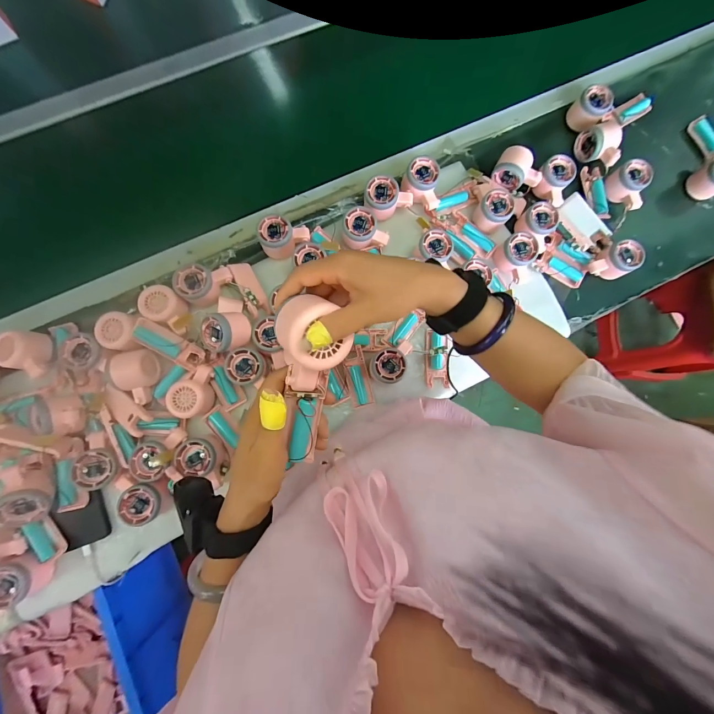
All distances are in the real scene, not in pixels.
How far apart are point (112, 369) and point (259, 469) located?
359 millimetres

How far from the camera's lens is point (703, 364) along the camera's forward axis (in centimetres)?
101.9

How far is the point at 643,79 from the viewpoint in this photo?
666 millimetres

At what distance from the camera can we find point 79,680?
69.2 centimetres

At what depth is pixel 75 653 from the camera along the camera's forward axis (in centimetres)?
69.4

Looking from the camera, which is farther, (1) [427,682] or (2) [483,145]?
(2) [483,145]

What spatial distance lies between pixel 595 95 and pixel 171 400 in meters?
0.912

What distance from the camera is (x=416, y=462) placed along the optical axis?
0.833ft

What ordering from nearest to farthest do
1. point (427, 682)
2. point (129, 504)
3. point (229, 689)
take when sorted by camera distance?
1. point (427, 682)
2. point (229, 689)
3. point (129, 504)

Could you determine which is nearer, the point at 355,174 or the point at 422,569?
the point at 422,569

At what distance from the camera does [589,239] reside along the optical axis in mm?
616

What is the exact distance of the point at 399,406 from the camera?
0.466 m

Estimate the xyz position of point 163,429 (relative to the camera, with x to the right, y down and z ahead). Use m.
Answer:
(-0.306, 0.115, 0.515)

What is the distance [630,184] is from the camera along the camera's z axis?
0.598 meters

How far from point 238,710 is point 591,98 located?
947mm

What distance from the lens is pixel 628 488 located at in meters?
0.200

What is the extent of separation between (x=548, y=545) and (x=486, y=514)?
0.036m

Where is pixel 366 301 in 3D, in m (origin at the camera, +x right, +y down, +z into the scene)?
(0.007, -0.045, 0.262)

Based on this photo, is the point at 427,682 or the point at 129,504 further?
the point at 129,504

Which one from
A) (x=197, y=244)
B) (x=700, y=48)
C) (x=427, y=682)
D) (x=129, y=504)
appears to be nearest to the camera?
(x=427, y=682)

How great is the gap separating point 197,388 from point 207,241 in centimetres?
26.6

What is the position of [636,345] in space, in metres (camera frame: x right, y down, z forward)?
(1.215, -0.052, 1.415)

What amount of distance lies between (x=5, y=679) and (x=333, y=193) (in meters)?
1.200
